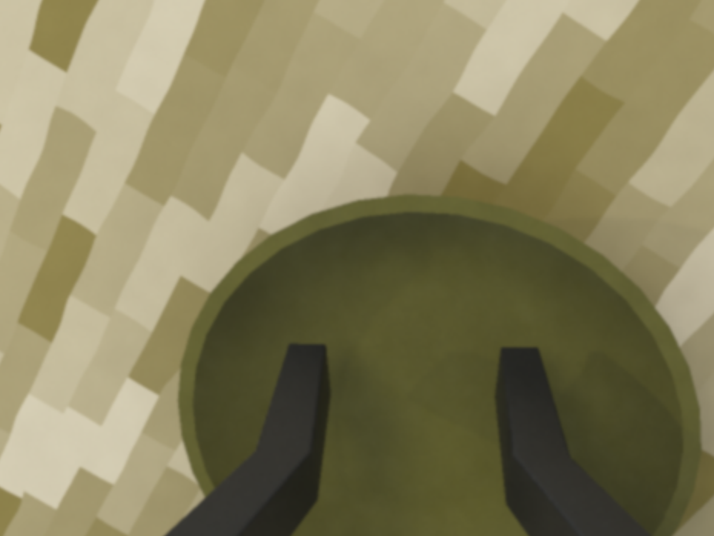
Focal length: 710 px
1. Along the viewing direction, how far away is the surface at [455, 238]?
Roughly 12.6 cm.
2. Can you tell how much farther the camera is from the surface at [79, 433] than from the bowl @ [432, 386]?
Roughly 2.8 cm.
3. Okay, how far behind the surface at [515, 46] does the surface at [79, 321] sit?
Roughly 4.1 cm.
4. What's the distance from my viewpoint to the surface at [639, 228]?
Roughly 12.8 cm.
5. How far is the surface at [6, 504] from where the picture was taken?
Roughly 18.6 cm.
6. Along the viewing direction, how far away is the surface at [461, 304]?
Roughly 13.6 cm.
